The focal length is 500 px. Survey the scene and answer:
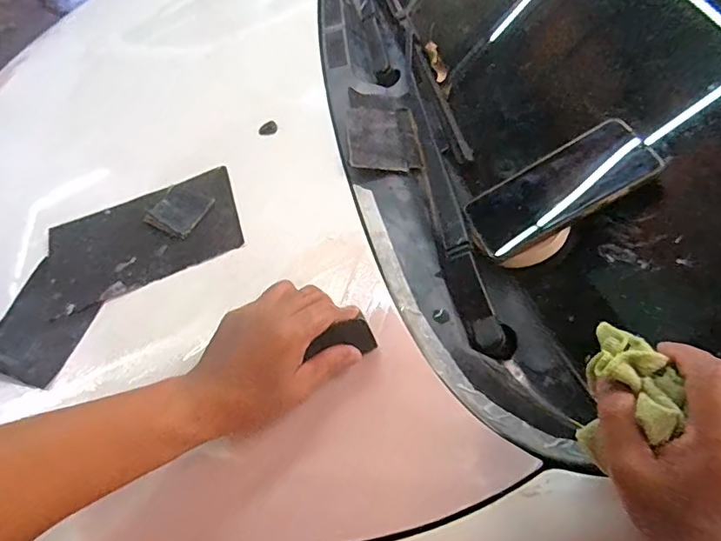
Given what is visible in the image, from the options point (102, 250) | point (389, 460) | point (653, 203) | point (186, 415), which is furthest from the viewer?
point (102, 250)

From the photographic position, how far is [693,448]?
27.7 cm

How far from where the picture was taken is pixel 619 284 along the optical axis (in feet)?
1.42

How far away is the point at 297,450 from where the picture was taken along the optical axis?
0.40 meters

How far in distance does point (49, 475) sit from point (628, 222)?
48.1 cm

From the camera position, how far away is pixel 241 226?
1.806 ft

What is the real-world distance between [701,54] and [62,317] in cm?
68.5

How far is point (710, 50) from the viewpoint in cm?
46.0

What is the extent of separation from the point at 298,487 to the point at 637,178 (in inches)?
15.16

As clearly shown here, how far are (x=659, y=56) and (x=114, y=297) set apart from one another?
0.61 metres

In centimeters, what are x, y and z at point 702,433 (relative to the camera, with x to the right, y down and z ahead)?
(18.9, 9.0, 27.5)

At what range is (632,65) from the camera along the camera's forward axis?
505 millimetres

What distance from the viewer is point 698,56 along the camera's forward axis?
46.6 cm

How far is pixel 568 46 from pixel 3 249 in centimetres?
84.3

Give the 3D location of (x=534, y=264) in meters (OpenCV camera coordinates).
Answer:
(0.162, -0.005, 0.465)

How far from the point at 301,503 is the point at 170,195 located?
1.297ft

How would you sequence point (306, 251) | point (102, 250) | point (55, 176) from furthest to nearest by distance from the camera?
point (55, 176) → point (102, 250) → point (306, 251)

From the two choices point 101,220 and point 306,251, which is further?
point 101,220

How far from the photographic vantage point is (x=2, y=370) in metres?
0.50

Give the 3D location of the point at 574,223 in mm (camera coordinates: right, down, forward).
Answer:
(198, -43, 462)

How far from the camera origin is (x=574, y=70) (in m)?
0.54

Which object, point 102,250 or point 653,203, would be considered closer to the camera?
point 653,203

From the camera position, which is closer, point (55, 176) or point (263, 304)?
point (263, 304)
